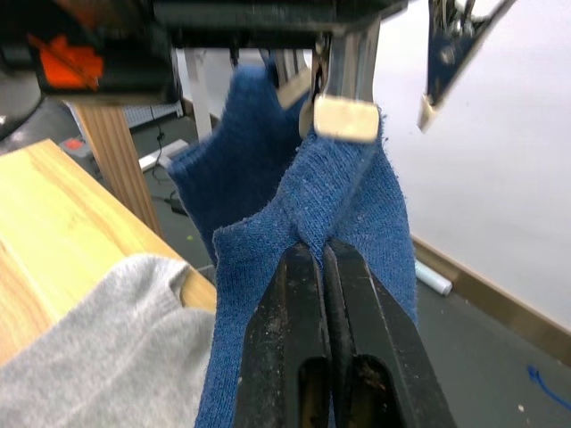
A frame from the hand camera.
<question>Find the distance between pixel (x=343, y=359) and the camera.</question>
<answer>0.062 meters</answer>
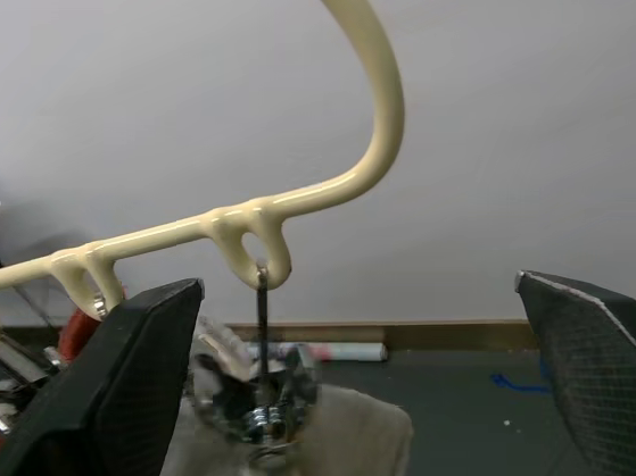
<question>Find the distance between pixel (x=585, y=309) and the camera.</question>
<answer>0.079 meters</answer>
